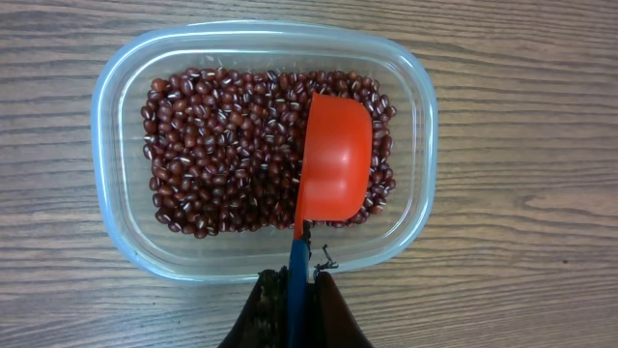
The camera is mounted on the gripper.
Quick one: depth of the scoop located at (338, 138) (m)?

0.136 m.

How far does the hand need to go straight ahead to be even with the bowl located at (245, 44) (m)?

0.077 m.

So is the bowl located at (245, 44) left of the fingers, or right of them?

Left.

wrist camera vertical offset from the gripper axis to the bowl located at (245, 44)
[m]

0.065 m up.

What's the sideways correction so the jaws line up with the scoop located at (338, 138) (m)?

0.014 m to the right.

Give the vertical distance between the gripper's pointing direction and the scoop located at (338, 138) in the hand-mounted camera view. [m]

0.028 m up.

